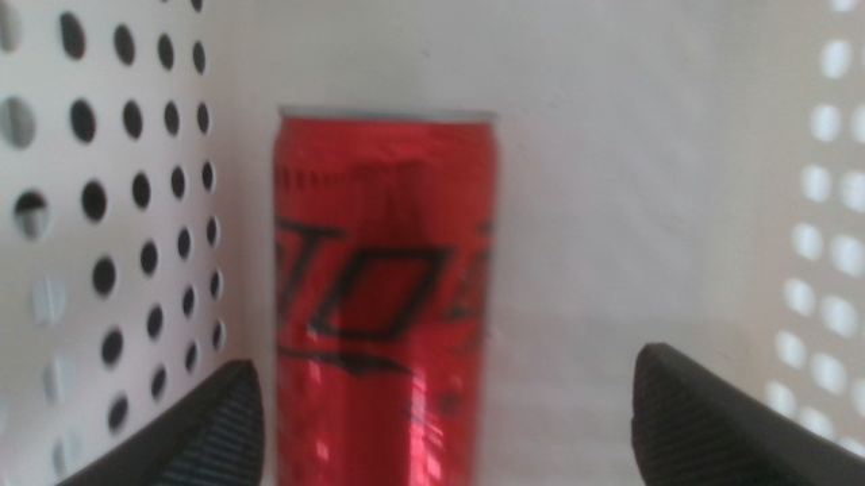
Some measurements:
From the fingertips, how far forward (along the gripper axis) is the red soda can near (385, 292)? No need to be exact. Around 0.04 m.
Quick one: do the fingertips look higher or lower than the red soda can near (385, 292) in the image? Lower.
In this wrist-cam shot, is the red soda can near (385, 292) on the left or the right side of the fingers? Left.
